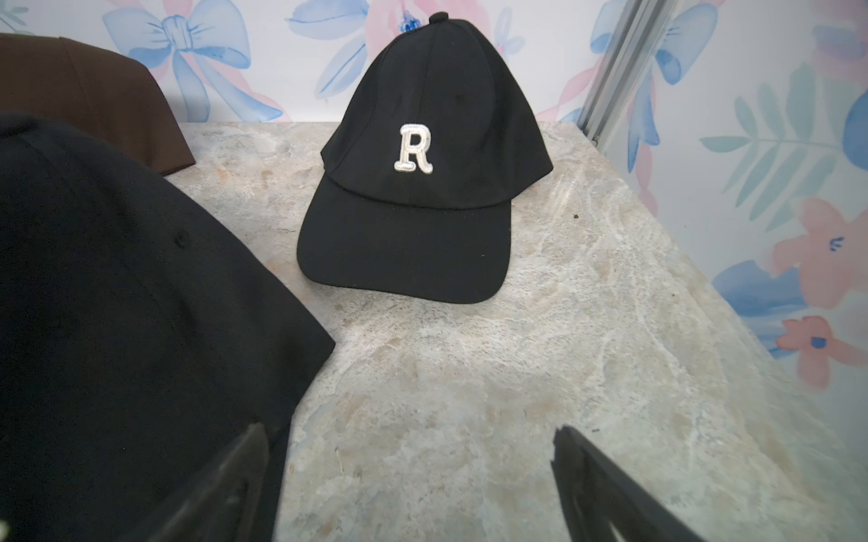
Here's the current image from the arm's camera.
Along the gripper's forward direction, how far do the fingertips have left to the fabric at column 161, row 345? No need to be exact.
approximately 5 centimeters
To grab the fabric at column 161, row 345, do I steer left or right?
left
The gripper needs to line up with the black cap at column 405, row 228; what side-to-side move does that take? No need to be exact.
left: 1 centimeter
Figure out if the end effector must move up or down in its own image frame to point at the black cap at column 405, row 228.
up
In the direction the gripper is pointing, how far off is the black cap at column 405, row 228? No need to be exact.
approximately 16 centimeters
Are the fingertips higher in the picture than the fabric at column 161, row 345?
no
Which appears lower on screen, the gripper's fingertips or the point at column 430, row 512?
the point at column 430, row 512
